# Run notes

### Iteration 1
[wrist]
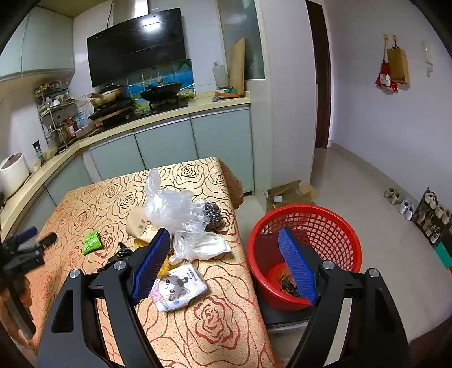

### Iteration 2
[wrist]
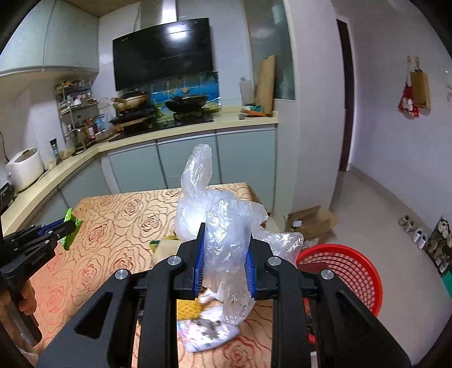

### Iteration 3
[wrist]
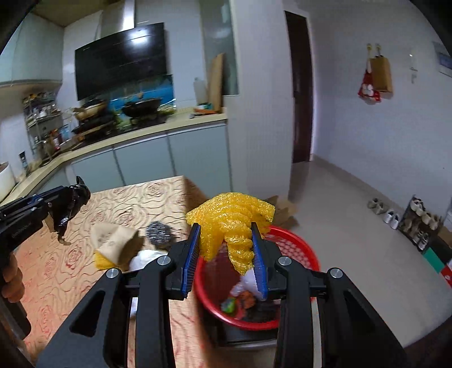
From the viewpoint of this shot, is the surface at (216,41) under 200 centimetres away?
yes
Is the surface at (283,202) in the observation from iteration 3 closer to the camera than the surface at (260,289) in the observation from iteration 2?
no
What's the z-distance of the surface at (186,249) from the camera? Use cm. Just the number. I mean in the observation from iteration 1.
24.2
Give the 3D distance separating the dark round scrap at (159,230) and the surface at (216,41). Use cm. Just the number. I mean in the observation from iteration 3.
125.9
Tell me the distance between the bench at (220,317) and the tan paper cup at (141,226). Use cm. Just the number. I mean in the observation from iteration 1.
18.4
